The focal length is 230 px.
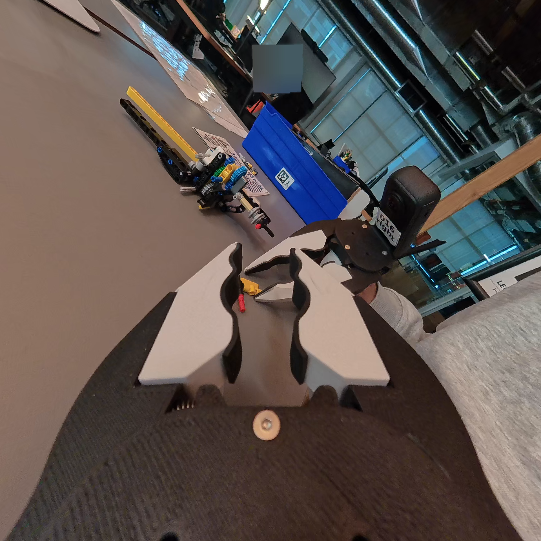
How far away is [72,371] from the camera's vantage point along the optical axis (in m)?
0.102

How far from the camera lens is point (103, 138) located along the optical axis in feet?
0.676

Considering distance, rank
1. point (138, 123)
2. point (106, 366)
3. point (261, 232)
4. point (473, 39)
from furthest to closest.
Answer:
point (473, 39) > point (261, 232) > point (138, 123) > point (106, 366)

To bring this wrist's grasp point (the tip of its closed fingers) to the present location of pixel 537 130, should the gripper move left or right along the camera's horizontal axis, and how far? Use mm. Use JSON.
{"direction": "right", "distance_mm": 3220}

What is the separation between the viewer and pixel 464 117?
3.952 metres

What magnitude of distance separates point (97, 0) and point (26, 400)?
0.639 metres

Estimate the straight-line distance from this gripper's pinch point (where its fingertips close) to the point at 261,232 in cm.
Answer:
18.9

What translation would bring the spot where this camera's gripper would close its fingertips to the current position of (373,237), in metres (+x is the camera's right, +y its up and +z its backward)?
(0.119, 0.024, -0.110)

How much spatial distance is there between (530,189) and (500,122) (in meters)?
1.105

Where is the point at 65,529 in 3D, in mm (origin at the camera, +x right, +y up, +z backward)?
(-34, -43, -37)

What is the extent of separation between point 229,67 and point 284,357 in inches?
110.29

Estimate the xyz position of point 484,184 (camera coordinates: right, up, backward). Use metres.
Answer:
(2.104, 0.849, -2.232)

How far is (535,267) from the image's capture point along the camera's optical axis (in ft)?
1.852

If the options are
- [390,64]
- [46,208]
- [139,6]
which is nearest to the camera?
[46,208]

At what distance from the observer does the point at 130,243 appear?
162 millimetres

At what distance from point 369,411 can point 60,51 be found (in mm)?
398

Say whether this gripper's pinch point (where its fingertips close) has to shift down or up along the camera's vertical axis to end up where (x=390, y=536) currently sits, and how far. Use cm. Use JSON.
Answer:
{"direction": "down", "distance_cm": 5.8}

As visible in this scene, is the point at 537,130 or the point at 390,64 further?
the point at 390,64

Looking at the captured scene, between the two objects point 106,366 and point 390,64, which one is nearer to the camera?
point 106,366

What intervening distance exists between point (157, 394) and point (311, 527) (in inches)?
1.72

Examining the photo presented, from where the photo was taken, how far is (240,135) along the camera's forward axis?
580 millimetres

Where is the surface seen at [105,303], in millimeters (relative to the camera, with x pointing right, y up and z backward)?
(-93, -19, -128)

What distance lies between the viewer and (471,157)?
154.71 inches

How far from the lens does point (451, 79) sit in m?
3.831

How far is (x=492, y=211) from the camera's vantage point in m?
4.742

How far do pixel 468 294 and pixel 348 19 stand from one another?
227.60 inches

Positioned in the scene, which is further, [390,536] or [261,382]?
[261,382]
